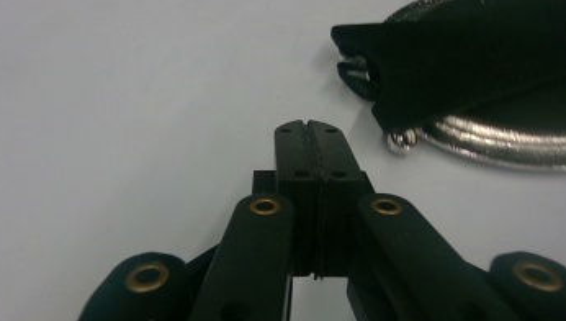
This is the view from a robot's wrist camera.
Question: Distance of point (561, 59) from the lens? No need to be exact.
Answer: I'd say 172mm.

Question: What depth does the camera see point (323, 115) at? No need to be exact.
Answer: Roughly 167mm.

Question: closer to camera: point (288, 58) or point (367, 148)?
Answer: Point (367, 148) is the nearer one.

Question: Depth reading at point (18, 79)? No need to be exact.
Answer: Approximately 176mm.

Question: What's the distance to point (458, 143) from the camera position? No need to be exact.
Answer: Roughly 156mm.

